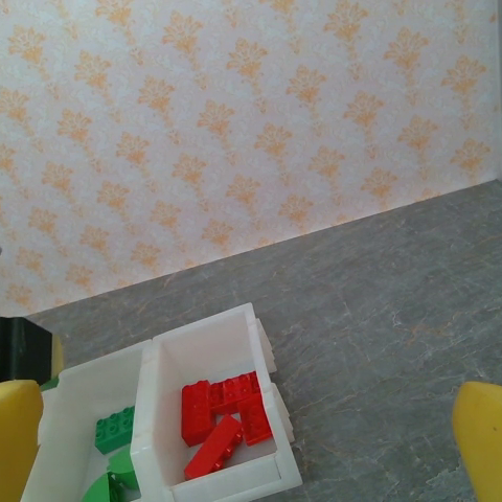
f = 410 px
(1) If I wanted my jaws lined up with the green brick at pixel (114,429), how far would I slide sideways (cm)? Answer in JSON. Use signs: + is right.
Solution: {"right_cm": -14.7}
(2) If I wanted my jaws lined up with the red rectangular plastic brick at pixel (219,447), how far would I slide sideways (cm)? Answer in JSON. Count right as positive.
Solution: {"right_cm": -2.7}
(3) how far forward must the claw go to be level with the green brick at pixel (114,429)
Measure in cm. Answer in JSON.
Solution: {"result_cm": 24.5}
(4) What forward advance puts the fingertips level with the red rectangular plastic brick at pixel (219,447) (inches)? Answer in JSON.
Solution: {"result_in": 7.3}
